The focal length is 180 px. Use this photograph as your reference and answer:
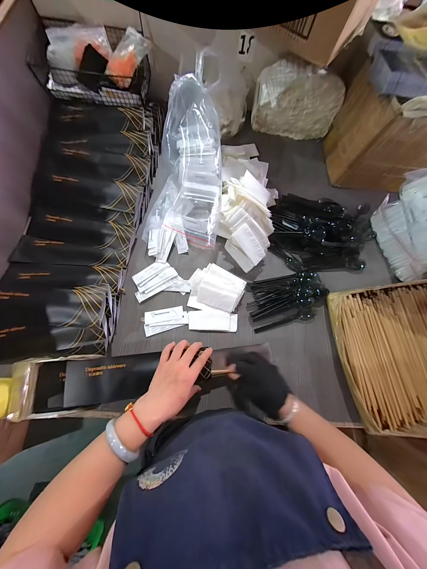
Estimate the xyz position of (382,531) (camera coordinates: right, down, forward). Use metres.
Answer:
(0.180, 0.262, 0.196)

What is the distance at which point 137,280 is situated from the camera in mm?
464

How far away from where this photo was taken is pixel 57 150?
1.635ft

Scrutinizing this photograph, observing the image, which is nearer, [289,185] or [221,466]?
[221,466]

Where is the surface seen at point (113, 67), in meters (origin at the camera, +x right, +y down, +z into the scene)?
(-0.259, -0.563, 0.479)

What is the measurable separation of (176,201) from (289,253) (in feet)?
1.109

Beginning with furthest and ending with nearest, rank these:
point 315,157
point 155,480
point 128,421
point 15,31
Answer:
point 315,157, point 15,31, point 128,421, point 155,480

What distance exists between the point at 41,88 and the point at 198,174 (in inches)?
19.14

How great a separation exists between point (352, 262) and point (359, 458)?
1.416 ft

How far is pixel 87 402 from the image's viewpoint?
353mm

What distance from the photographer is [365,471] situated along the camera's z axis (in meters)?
0.265

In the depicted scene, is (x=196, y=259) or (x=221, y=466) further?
(x=196, y=259)

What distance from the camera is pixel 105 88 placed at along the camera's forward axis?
498 millimetres

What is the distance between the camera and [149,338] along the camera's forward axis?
437mm

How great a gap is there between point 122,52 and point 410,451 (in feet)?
4.366

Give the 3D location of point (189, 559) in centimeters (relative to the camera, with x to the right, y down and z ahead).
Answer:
(-2.0, 22.7, 15.2)

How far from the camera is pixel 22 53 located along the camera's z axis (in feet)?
1.436

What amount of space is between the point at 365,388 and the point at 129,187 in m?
0.732

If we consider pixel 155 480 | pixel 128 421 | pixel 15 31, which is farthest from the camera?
pixel 15 31

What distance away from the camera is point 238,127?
611mm

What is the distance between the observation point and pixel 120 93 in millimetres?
507

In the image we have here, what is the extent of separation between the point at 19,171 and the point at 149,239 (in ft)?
1.149
